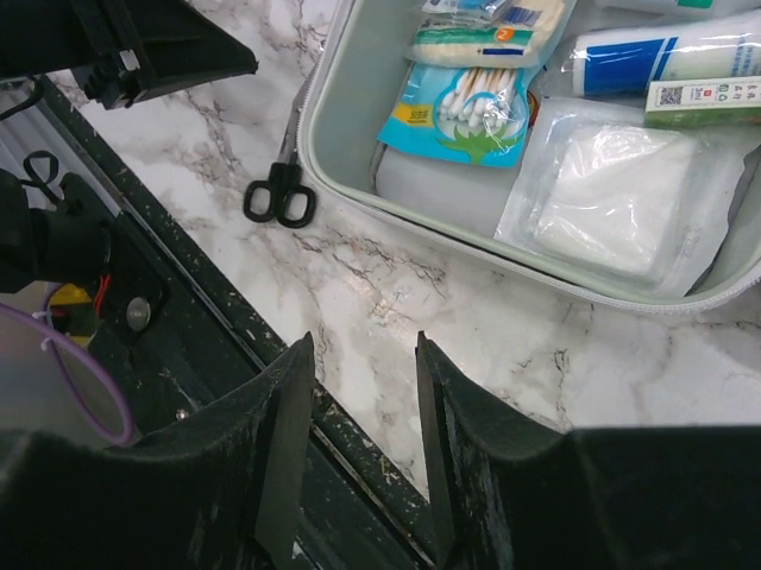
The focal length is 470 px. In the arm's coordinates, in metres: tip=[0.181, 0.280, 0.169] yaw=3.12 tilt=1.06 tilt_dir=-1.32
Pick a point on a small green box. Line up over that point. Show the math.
Small green box: pixel (698, 101)
Spot straight below the gripper: (481, 348)
Offset right in the picture ≈ 0.115 m
Offset up in the picture ≈ 0.110 m
Picture right, in the arm's axes = (cos(yaw), sin(yaw)) = (cos(3.12), sin(3.12)) = (-1.000, 0.022)
Picture up, in the arm's axes = (-sin(yaw), cos(yaw)) = (-0.022, -1.000)
Move = offset right · picture right + offset up · picture up = 0.115 · (-1.000, 0.022) + 0.110 · (-0.022, -1.000) = (-0.117, -0.107) m
New position = tip + move = (0.181, 0.280) + (-0.117, -0.107) = (0.064, 0.173) m
Distance to move = √((-0.117)² + (-0.107)²) = 0.159 m
Already lined up (within 0.02 m)? 0.159 ≥ 0.02, so no
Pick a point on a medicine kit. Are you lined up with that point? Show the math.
Medicine kit: pixel (521, 157)
Spot straight below the gripper: (481, 348)
Offset right in the picture ≈ 0.032 m
Offset up in the picture ≈ 0.112 m
Picture right, in the arm's axes = (cos(yaw), sin(yaw)) = (cos(3.12), sin(3.12)) = (-1.000, 0.022)
Picture up, in the arm's axes = (-sin(yaw), cos(yaw)) = (-0.022, -1.000)
Move = offset right · picture right + offset up · picture up = 0.032 · (-1.000, 0.022) + 0.112 · (-0.022, -1.000) = (-0.034, -0.111) m
New position = tip + move = (0.181, 0.280) + (-0.034, -0.111) = (0.147, 0.169) m
Distance to move = √((-0.034)² + (-0.111)²) = 0.116 m
Lined up (within 0.02 m)? 0.116 ≥ 0.02, so no
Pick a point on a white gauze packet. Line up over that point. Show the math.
White gauze packet: pixel (624, 201)
Spot straight below the gripper: (481, 348)
Offset right in the picture ≈ 0.083 m
Offset up in the picture ≈ 0.073 m
Picture right, in the arm's axes = (cos(yaw), sin(yaw)) = (cos(3.12), sin(3.12)) = (-1.000, 0.022)
Picture up, in the arm's axes = (-sin(yaw), cos(yaw)) = (-0.022, -1.000)
Move = offset right · picture right + offset up · picture up = 0.083 · (-1.000, 0.022) + 0.073 · (-0.022, -1.000) = (-0.085, -0.071) m
New position = tip + move = (0.181, 0.280) + (-0.085, -0.071) = (0.096, 0.209) m
Distance to move = √((-0.085)² + (-0.071)²) = 0.111 m
Already lined up (within 0.02 m)? 0.111 ≥ 0.02, so no
